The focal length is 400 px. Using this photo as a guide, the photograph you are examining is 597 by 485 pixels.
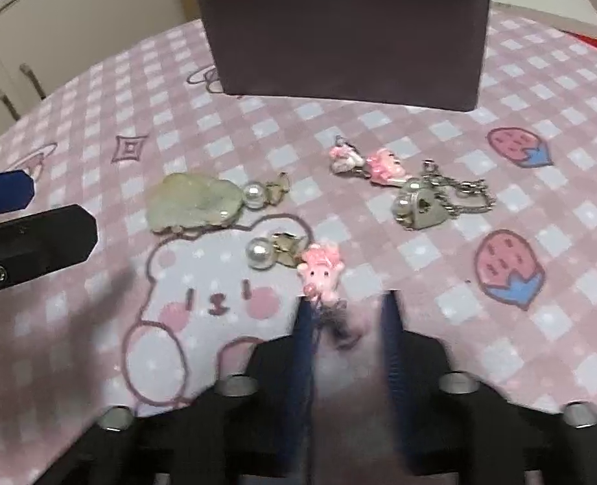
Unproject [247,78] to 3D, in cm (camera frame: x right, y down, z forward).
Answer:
(-2.9, -8.9, 20.6)

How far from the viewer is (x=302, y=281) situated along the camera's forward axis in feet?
0.462

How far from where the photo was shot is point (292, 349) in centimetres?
9.7

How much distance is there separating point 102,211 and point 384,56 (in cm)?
15.5

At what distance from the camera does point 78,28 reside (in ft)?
2.148

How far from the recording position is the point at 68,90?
275 millimetres

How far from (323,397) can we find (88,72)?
1.038 ft

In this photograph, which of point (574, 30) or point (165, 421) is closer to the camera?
point (165, 421)

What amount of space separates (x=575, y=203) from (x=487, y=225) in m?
0.045

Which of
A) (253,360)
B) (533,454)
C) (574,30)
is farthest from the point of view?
(574,30)

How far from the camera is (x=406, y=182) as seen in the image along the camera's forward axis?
0.503ft

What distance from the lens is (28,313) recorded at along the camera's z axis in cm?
15.4

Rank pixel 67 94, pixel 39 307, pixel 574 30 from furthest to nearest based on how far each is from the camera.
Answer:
pixel 574 30 > pixel 67 94 > pixel 39 307

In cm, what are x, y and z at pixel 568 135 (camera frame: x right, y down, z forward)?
(13.3, -5.2, 16.0)

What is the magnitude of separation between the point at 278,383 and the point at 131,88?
0.242 metres

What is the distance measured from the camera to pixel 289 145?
184 mm

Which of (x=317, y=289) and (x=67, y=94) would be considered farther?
(x=67, y=94)

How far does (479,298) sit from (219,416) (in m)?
0.095

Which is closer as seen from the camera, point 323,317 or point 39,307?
point 323,317

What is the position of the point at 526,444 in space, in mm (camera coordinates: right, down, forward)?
(41, 39, 60)

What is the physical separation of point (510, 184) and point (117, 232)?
0.175 metres

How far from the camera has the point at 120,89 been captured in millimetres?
252

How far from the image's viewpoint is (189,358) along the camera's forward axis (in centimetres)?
13.2
